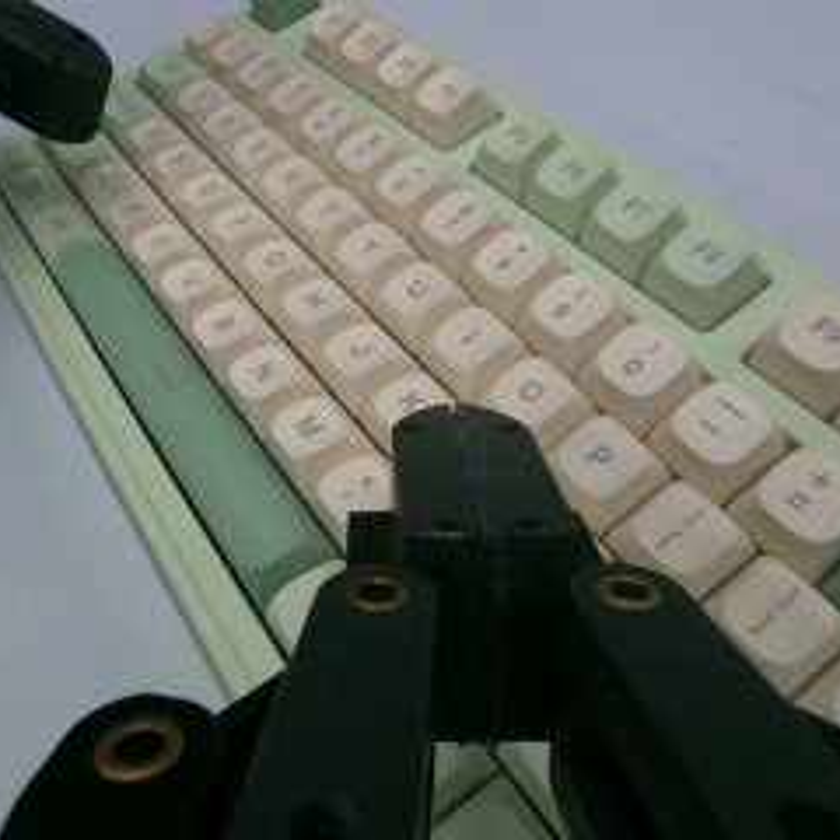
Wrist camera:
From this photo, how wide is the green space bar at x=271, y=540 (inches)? 0.7
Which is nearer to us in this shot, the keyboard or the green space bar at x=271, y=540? green space bar
